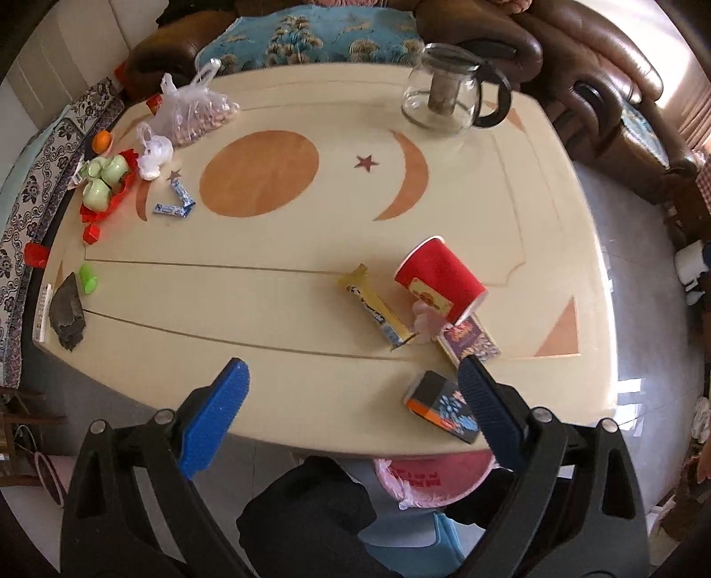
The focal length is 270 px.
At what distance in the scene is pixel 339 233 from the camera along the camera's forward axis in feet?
1.176

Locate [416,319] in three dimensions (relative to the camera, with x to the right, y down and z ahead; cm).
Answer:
(7.1, 3.9, 31.3)

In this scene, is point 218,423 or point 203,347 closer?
point 218,423

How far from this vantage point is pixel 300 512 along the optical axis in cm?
27.4

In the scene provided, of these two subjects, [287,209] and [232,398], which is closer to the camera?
[232,398]

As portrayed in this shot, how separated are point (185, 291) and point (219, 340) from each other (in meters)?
0.093

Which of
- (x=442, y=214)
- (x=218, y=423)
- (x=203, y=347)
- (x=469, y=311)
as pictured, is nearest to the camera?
(x=218, y=423)

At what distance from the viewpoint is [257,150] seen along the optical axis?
411 mm

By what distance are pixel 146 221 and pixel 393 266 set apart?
432 millimetres

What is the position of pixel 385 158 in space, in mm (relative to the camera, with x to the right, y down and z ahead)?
(46, -204, 401)

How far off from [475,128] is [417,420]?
1.698ft

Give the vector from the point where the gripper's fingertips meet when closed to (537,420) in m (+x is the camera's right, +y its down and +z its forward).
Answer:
(0.058, 0.008, -0.066)

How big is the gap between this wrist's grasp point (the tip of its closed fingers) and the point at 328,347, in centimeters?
18.8

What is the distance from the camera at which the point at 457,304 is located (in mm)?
256

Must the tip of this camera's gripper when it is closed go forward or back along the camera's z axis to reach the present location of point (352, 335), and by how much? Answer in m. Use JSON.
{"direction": "forward", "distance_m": 0.187}

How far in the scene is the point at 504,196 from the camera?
0.383 m

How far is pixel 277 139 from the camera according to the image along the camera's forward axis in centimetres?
41.8

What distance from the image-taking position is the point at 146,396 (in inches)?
11.18

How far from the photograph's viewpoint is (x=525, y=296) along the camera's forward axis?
0.331 m

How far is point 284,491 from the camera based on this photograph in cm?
32.6

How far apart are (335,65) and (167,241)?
0.552 metres

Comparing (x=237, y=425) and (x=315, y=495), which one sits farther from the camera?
(x=315, y=495)

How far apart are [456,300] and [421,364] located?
0.310ft

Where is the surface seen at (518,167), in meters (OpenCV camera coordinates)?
(0.302, -0.221, 0.407)

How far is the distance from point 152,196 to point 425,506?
31.19 inches

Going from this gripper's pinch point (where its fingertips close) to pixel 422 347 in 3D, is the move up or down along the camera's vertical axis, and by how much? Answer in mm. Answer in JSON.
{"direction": "down", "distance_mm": 37}

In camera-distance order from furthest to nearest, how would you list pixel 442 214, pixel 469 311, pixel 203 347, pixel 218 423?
pixel 442 214 → pixel 203 347 → pixel 469 311 → pixel 218 423
